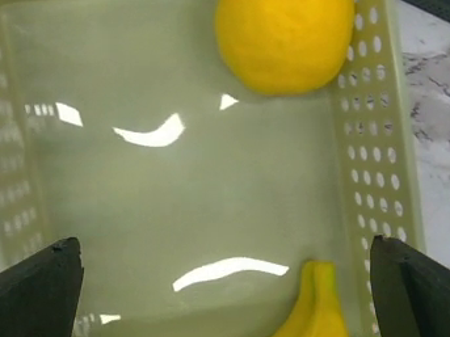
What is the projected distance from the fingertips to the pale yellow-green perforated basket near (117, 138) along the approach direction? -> 0.142 m
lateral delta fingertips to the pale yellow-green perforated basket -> left by 0.073 m
